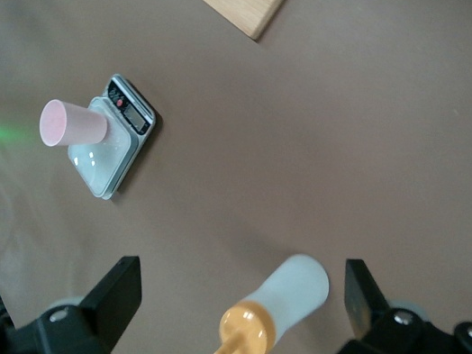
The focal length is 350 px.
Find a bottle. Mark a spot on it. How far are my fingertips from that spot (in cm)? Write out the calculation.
Where the fingertips would meet: pixel (245, 266), depth ≈ 16.4 cm
Bottle: pixel (276, 304), depth ≈ 35.6 cm
Ahead = object depth − fingertip depth = 35.6 − 16.4 = 19.2 cm
Right of the fingertips ≈ 1.8 cm
Down from the fingertips ≈ 11.0 cm
Total distance = √(ahead² + right² + down²) = √(19.2² + 1.8² + 11.0²) = 22.2 cm
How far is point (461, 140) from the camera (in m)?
0.379
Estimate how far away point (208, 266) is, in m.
0.545
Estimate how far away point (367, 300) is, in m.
0.115
